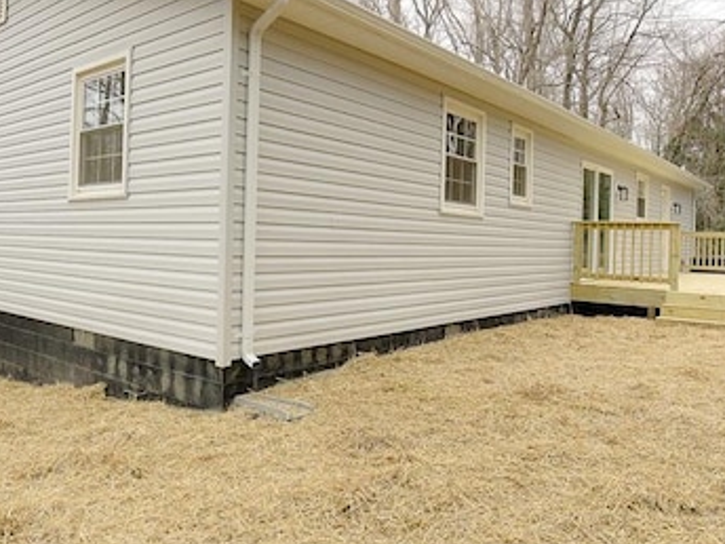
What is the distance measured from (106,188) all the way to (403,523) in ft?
12.8

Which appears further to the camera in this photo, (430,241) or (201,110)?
(430,241)

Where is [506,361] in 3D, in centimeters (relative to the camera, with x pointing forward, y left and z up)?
(608, -132, -82)

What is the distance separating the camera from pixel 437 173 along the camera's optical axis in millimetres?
6747

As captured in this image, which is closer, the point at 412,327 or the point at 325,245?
the point at 325,245

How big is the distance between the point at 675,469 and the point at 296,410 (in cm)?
219

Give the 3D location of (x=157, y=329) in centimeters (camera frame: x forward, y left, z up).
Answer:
(484, 166, -46)

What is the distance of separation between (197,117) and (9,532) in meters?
2.96

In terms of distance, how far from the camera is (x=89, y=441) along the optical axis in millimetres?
3889

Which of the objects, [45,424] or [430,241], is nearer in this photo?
[45,424]

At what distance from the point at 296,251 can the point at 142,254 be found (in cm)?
128

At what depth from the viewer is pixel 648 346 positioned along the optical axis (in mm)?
7102

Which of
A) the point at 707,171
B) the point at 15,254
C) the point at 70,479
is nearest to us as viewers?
the point at 70,479

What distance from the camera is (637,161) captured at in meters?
12.9

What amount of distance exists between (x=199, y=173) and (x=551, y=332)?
5180mm

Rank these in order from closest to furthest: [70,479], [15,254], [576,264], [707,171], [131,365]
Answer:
[70,479] → [131,365] → [15,254] → [576,264] → [707,171]

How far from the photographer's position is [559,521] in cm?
281

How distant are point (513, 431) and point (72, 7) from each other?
214 inches

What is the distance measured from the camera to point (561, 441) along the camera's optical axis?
12.5 feet

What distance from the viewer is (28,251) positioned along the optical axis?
6261 millimetres

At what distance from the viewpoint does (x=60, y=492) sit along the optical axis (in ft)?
10.3

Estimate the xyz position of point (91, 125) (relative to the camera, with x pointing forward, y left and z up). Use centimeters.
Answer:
(556, 259, 140)

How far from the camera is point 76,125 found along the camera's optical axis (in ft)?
18.4
